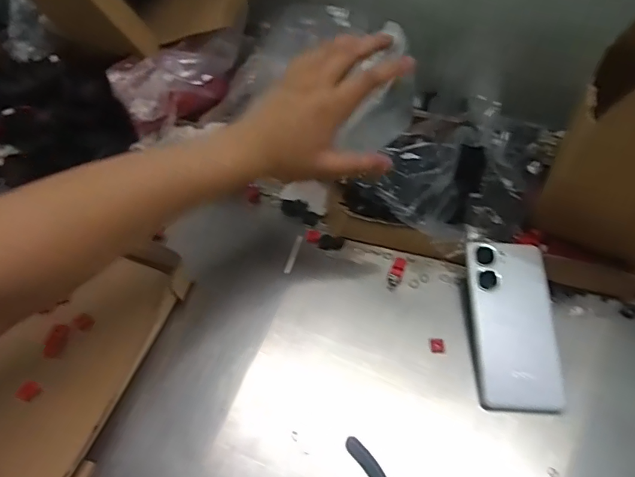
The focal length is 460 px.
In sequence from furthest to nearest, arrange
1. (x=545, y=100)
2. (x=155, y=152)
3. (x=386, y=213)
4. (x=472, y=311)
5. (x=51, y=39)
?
(x=51, y=39) → (x=545, y=100) → (x=386, y=213) → (x=472, y=311) → (x=155, y=152)

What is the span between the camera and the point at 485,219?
1.665ft

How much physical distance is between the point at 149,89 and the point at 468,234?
0.394 m

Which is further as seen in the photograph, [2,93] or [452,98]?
[2,93]

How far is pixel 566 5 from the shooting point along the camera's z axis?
553 mm

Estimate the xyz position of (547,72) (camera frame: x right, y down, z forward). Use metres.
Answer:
(0.292, -0.210, 0.585)

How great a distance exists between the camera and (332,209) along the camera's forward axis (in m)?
0.537

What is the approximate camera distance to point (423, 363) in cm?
43.3

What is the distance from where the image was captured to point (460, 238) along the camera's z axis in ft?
1.582

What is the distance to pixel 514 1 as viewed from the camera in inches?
22.42

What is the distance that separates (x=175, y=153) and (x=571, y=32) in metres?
0.496

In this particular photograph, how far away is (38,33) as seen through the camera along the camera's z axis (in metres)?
0.651

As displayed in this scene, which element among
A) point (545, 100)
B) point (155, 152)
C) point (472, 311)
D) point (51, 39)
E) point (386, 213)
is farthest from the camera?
point (51, 39)

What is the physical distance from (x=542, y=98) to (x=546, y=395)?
381 mm

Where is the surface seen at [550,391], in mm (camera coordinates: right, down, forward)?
(207, 135, 408)

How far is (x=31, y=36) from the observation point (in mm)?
645

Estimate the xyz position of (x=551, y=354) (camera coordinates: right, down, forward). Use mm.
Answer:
(215, 106, 422)

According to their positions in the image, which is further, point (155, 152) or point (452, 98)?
point (452, 98)

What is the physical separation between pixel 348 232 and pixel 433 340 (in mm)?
150

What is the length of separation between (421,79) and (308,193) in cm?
25.0

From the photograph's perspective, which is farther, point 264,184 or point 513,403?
point 264,184

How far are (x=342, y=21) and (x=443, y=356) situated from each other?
1.527ft

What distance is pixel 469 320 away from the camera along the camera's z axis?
45.0 cm
